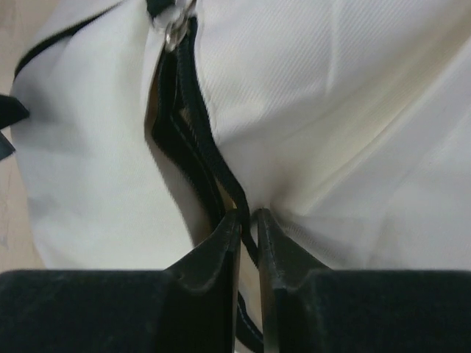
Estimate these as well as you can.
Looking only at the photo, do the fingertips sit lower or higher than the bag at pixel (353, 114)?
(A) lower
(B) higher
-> (A)
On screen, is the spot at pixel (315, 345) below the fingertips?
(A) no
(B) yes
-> (B)
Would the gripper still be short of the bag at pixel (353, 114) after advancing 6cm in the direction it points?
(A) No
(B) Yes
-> (A)
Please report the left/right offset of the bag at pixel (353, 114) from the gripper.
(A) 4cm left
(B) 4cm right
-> (B)
